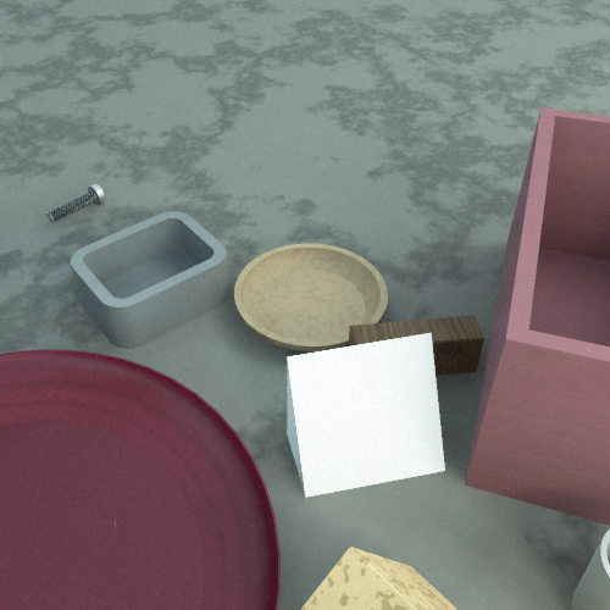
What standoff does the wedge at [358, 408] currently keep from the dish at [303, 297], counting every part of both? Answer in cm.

Approximately 4.2 cm

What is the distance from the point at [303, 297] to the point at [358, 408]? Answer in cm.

Approximately 11.5 cm

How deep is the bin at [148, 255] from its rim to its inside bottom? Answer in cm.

Approximately 2.6 cm

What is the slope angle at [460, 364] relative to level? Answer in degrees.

Approximately 90°

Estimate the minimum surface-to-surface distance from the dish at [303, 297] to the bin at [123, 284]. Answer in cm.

Approximately 0.6 cm

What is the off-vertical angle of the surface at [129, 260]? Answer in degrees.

Approximately 1°

